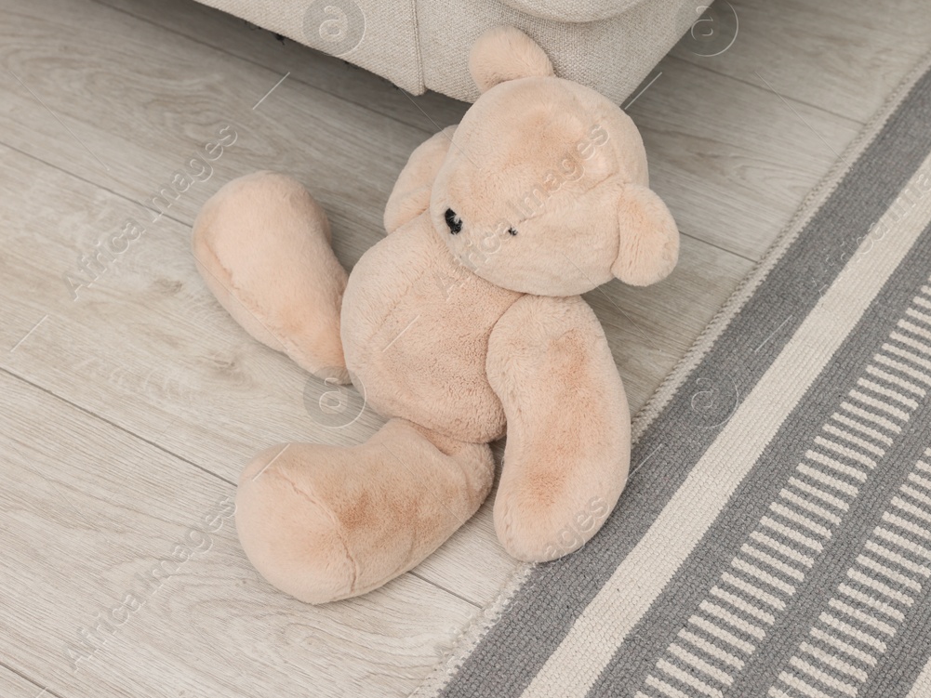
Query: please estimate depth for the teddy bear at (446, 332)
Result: The teddy bear at (446, 332) appears at a camera distance of 1.29 m.
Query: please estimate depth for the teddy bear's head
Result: The teddy bear's head appears at a camera distance of 1.24 m.
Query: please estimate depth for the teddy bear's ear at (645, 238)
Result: The teddy bear's ear at (645, 238) appears at a camera distance of 1.23 m.
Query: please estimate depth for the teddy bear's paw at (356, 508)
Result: The teddy bear's paw at (356, 508) appears at a camera distance of 1.22 m.
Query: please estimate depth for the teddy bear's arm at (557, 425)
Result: The teddy bear's arm at (557, 425) appears at a camera distance of 1.26 m.
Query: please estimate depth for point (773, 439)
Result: Point (773, 439) appears at a camera distance of 1.34 m.
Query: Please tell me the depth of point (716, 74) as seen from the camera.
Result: Seen from the camera, point (716, 74) lies at a depth of 1.64 m.
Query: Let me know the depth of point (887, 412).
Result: Measured from the camera, point (887, 412) is 1.35 m away.
